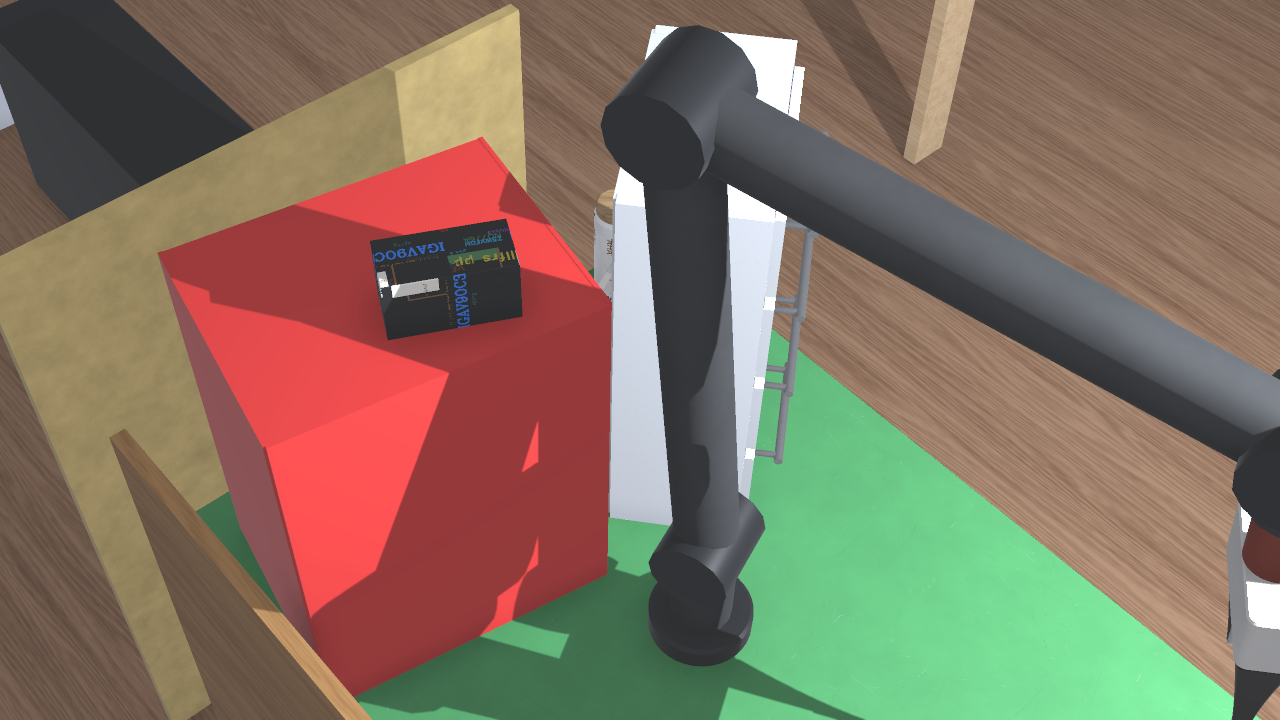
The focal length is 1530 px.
### Where along the depth axis is the box at (447, 278), counting from the camera?
142 centimeters

### Work out how far point (615, 677) is from the camera's viewpoint.
177 centimeters

### At what distance from the camera does point (1182, 161) appear?
381 centimeters

### farther from camera: point (477, 587) or point (993, 435)?
point (993, 435)

